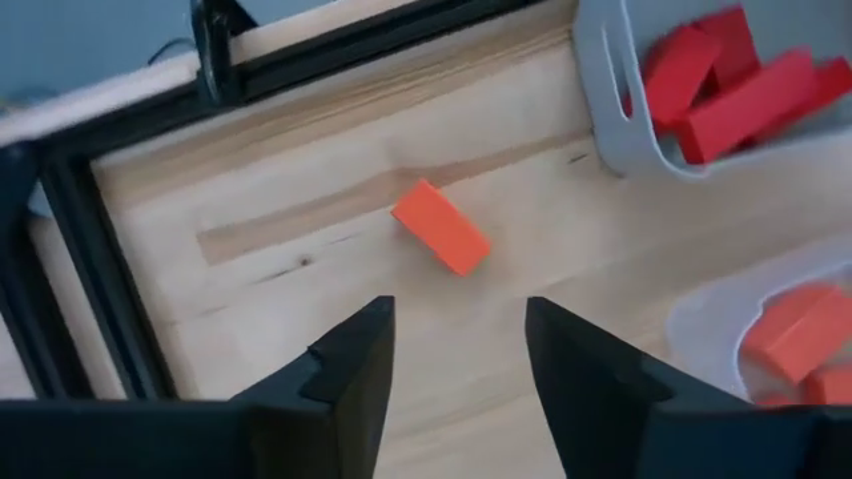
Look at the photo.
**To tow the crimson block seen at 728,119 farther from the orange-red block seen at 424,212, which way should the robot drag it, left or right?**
right

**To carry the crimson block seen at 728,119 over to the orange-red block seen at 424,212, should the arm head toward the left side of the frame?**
yes

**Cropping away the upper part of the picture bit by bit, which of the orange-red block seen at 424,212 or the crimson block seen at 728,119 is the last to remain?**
the orange-red block

